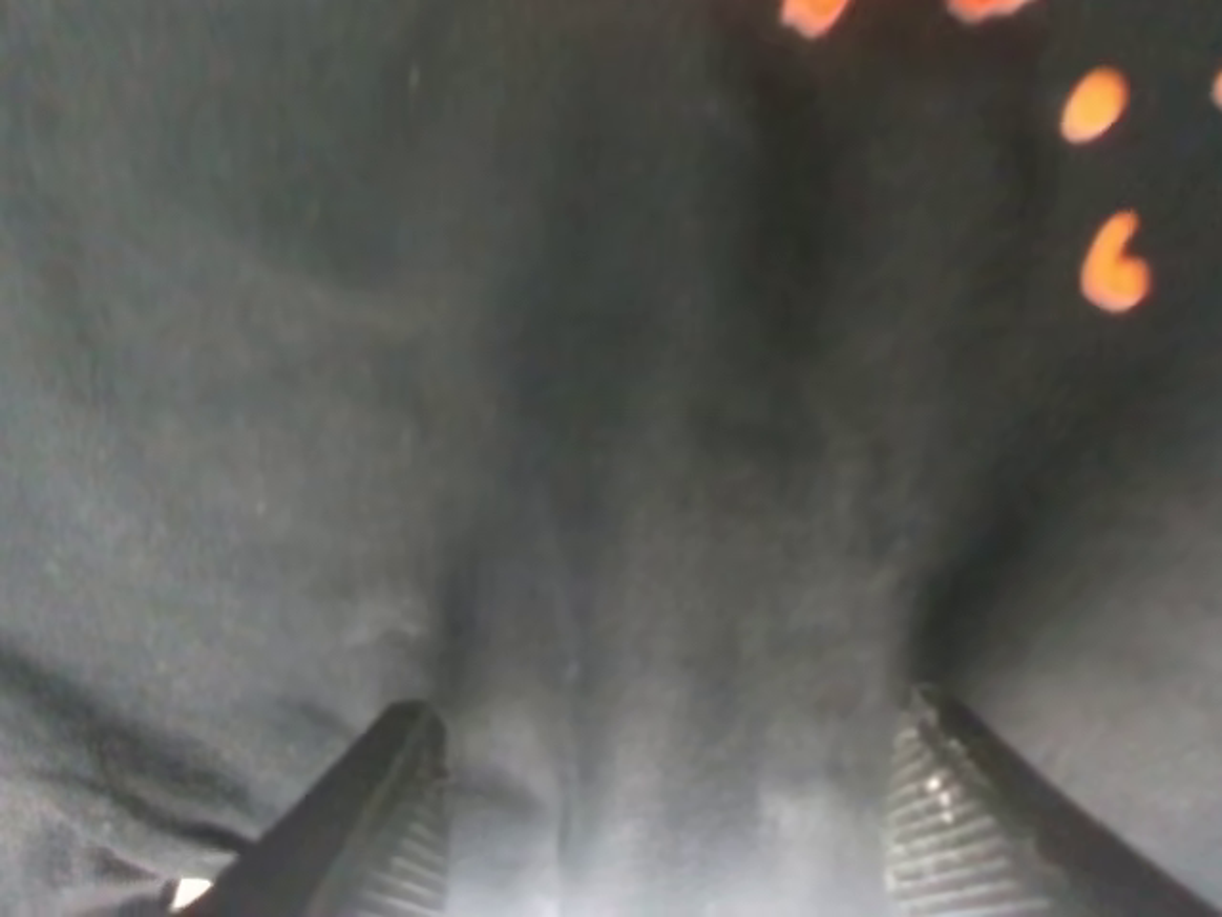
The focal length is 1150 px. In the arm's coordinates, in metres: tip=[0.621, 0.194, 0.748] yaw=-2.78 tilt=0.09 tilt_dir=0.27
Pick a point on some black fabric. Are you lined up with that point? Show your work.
Black fabric: at (621, 381)
Going straight down, the gripper lands at: (657, 708)
Gap right in the picture ≈ -0.004 m
Gap up in the picture ≈ 0.039 m
Picture right, in the arm's axes = (cos(yaw), sin(yaw)) = (cos(-2.78), sin(-2.78)) = (-0.935, -0.354)
Picture up, in the arm's axes = (-sin(yaw), cos(yaw)) = (0.354, -0.935)
Move = gap right × picture right + gap up × picture up = -0.004 × (-0.935, -0.354) + 0.039 × (0.354, -0.935) = (0.018, -0.035) m
New position = tip + move = (0.621, 0.194) + (0.018, -0.035) = (0.639, 0.159) m
Length of the move = √(0.018² + (-0.035)²) = 0.039 m
Lined up (within 0.02 m)? 0.039 ≥ 0.02, so no
